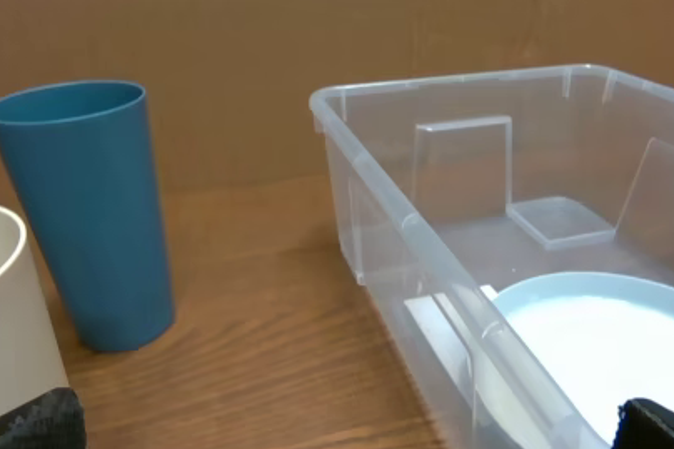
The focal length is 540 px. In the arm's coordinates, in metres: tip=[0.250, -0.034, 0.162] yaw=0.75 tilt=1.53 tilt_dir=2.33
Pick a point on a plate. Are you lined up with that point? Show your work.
Plate: pixel (653, 359)
Spot straight below the gripper: below the picture
Error right in the picture ≈ 0.177 m
Error up in the picture ≈ 0.182 m
Picture right, in the arm's axes = (cos(yaw), sin(yaw)) = (cos(0.75), sin(0.75)) = (0.732, 0.682)
Picture up, in the arm's axes = (-sin(yaw), cos(yaw)) = (-0.682, 0.732)
Move = error right · picture right + error up · picture up = 0.177 · (0.732, 0.682) + 0.182 · (-0.682, 0.732) = (0.005, 0.254) m
Target = tip + move = (0.250, -0.034) + (0.005, 0.254) = (0.255, 0.220) m
Length of the move = √(0.005² + 0.254²) = 0.254 m
Lined up (within 0.02 m)? 0.254 ≥ 0.02, so no
